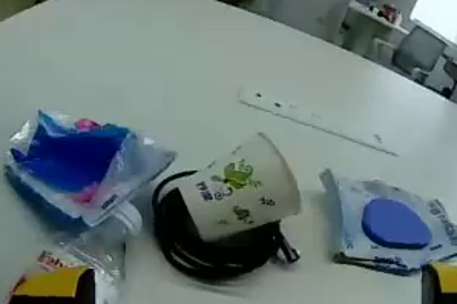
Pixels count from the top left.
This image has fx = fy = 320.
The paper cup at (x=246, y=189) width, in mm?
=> Close to 79mm.
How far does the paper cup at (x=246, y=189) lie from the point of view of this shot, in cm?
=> I'd estimate 22.9cm.
